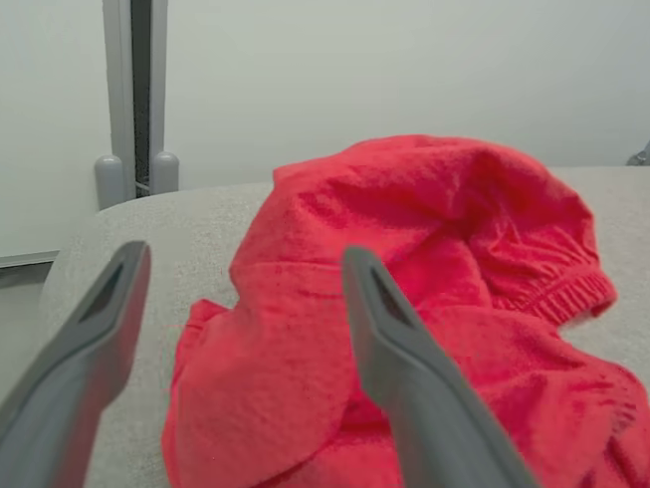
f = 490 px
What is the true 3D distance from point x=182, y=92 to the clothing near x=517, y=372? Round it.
58cm.
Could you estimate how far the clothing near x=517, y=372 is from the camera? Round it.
17cm.
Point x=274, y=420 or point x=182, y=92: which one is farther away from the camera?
Point x=182, y=92.
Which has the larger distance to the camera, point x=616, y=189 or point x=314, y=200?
Point x=616, y=189.
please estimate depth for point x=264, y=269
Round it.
15cm.
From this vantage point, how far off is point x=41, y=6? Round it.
49cm.
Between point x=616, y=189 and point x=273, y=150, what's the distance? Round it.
44cm.
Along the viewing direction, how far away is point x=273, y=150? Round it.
75cm.
